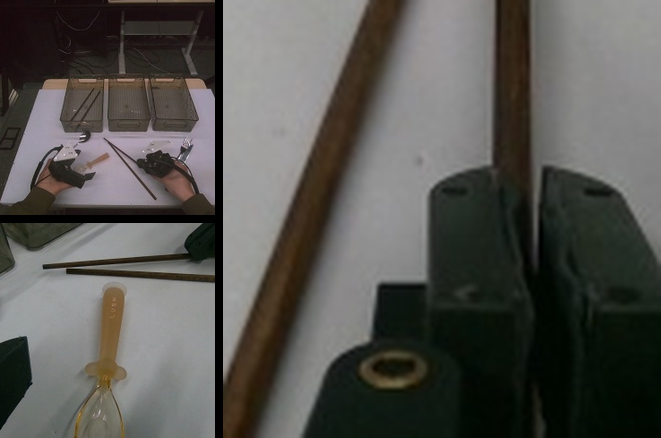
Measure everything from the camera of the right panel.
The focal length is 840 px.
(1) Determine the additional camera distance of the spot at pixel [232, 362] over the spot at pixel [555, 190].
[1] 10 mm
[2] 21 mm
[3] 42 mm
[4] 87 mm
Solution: 2
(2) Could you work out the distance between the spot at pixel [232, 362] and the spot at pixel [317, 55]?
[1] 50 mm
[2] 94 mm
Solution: 1
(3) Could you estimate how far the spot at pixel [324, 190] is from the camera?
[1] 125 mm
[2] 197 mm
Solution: 1
